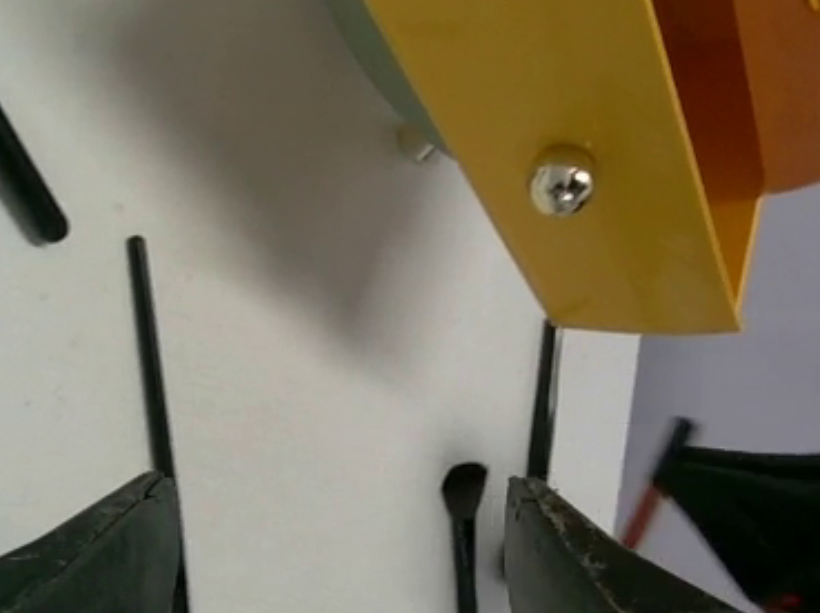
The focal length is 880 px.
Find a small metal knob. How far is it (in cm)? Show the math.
Pixel: (561, 183)
Edges: (562, 149), (562, 216)
Size in the image = 216 − 149 = 67 px
True size ≈ 2.1 cm
Distance from the camera = focal length × true size ÷ size in the image = 880 × 2.1 ÷ 67 = 27.6 cm
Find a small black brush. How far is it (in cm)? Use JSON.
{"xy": [463, 487], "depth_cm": 52.0}
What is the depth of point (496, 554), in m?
0.569
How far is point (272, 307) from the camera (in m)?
0.375
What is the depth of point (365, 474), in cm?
44.5
